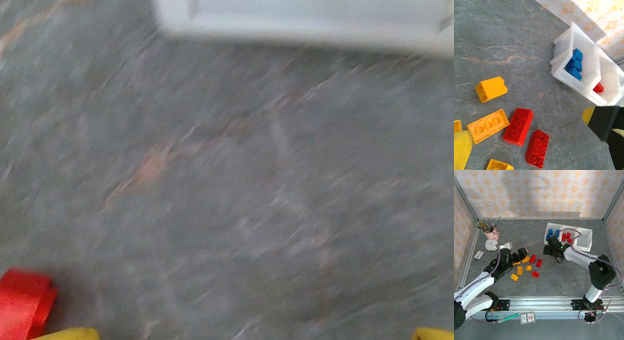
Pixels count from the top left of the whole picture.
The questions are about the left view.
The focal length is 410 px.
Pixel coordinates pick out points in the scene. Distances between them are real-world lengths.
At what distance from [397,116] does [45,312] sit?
0.171 metres

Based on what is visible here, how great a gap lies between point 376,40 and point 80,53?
146 mm

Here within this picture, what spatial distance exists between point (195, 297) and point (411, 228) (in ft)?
0.315

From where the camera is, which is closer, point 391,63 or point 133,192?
point 391,63

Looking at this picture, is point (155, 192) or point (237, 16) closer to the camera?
point (237, 16)

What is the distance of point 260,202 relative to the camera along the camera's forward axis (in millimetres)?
176

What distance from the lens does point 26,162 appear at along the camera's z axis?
0.706 feet

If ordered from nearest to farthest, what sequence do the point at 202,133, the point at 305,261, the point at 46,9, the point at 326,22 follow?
the point at 326,22 < the point at 305,261 < the point at 202,133 < the point at 46,9

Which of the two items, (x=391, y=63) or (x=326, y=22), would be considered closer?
(x=326, y=22)

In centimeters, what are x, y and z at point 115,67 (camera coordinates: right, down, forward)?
(-5.5, -5.0, 20.7)

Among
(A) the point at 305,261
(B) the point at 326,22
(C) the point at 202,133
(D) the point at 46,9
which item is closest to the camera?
(B) the point at 326,22

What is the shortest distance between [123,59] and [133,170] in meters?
0.056

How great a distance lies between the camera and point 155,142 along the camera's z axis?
0.641ft

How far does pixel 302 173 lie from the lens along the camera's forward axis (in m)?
0.173

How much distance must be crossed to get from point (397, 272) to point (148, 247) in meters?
0.109

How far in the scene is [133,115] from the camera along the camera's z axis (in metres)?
0.201

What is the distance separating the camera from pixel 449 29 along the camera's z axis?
0.129 meters

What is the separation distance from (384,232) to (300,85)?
0.072m

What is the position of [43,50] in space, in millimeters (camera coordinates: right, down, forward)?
(-95, -62, 222)

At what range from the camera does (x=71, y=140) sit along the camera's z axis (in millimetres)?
209

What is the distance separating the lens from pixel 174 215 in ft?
0.614

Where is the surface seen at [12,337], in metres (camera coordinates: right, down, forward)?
(-0.088, 0.069, 0.170)

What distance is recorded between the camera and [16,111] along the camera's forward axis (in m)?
0.222
